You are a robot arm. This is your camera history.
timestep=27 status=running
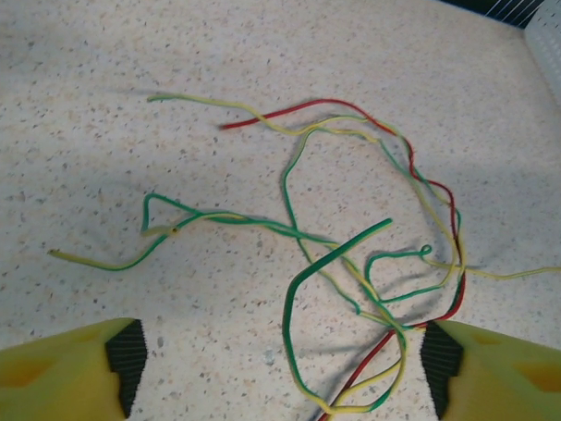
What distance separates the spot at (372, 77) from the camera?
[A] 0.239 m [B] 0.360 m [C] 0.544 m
[B]

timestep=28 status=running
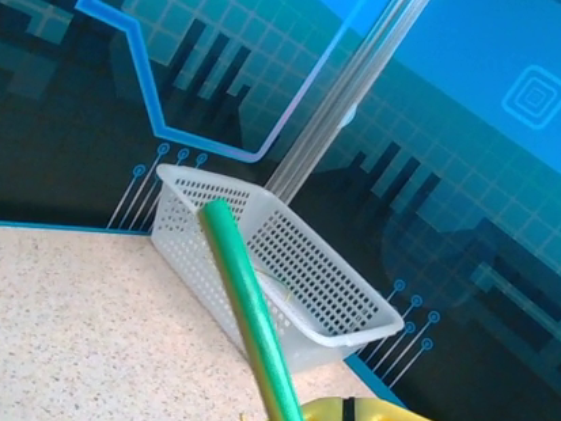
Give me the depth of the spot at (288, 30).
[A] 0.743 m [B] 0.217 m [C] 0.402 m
[A]

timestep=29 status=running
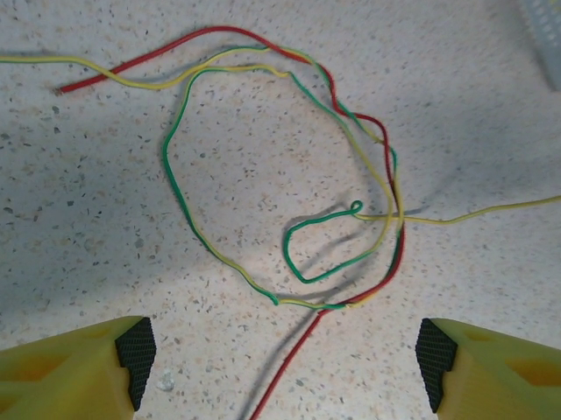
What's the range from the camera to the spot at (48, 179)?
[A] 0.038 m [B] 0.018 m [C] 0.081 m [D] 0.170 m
[D]

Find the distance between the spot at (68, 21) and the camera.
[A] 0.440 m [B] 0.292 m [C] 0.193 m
[C]

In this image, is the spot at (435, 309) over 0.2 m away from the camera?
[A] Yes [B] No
[A]

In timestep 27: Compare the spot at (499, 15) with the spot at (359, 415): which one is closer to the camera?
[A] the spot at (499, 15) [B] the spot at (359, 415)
[B]

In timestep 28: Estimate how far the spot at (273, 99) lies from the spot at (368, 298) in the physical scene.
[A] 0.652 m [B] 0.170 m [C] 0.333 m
[C]

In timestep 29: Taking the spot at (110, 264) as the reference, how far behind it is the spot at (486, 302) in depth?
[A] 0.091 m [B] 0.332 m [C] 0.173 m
[A]

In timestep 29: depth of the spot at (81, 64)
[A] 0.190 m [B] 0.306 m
[A]

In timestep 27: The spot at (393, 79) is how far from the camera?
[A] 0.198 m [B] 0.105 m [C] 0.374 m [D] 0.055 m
[C]

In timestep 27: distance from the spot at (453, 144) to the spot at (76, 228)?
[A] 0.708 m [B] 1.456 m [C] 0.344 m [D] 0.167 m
[C]

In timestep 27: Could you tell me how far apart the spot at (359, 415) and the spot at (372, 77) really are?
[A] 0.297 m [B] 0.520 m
[A]

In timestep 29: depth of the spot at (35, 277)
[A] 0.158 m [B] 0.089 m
[A]

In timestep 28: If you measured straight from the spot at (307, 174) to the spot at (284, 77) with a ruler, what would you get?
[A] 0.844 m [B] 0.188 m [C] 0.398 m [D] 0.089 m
[B]

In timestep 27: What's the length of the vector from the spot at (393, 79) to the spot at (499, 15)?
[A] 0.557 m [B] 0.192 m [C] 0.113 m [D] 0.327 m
[D]

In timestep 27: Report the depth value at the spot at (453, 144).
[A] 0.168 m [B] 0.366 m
[B]

